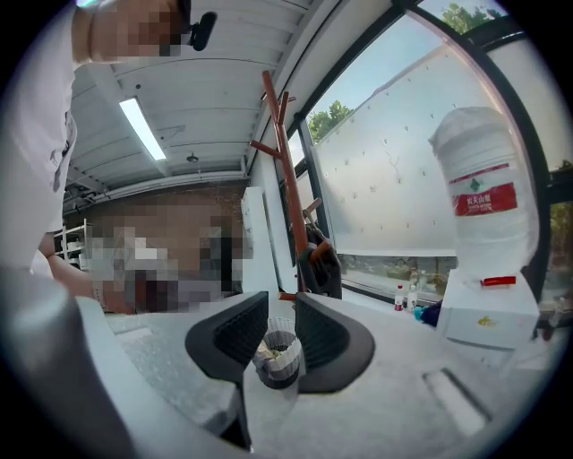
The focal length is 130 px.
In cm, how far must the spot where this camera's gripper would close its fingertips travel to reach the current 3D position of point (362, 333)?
7.2

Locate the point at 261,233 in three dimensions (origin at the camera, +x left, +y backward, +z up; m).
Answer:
(0.365, -2.205, -0.116)

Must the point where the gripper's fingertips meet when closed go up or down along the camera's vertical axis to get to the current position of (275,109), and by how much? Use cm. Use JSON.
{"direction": "up", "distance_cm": 43.6}

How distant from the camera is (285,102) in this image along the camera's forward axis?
11.79 inches

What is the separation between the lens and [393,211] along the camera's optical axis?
840 mm

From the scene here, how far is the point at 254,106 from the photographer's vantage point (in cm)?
154.9

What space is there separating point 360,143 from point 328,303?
4.362ft

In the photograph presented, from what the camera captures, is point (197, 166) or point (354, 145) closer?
point (354, 145)

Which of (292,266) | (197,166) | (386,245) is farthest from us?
(197,166)

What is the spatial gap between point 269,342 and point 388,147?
1.826 meters

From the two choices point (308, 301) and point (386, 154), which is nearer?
point (308, 301)

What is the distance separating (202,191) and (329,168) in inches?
113.42

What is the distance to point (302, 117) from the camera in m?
1.559

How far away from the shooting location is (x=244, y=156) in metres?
2.835

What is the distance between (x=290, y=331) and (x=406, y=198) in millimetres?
1336

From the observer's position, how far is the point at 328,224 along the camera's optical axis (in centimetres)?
149.1

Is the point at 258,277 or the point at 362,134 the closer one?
the point at 362,134

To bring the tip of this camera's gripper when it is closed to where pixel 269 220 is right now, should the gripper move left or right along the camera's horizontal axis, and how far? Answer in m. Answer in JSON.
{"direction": "left", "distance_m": 0.233}

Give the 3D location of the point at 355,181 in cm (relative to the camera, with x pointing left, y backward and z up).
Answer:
(-64.6, -110.4, 40.5)

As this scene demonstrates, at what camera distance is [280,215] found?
92.15 inches

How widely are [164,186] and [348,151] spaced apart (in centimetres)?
347.5

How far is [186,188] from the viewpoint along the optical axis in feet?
9.013

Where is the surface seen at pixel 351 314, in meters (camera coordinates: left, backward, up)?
(-0.040, -0.068, -0.052)

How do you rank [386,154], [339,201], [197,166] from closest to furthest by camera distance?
1. [386,154]
2. [339,201]
3. [197,166]

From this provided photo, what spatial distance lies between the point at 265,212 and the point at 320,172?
1211 millimetres

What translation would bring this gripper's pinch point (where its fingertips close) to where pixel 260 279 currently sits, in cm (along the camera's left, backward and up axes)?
(38.6, -201.2, -81.1)

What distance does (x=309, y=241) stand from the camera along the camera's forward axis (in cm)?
36.6
